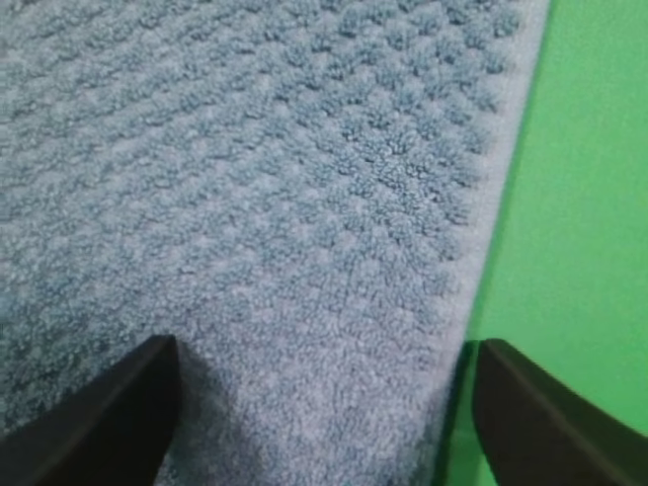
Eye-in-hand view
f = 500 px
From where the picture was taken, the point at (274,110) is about 119 millimetres away.
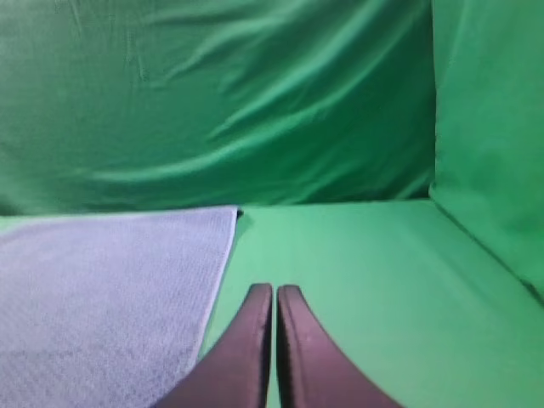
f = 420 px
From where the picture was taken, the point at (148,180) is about 790 millimetres away.
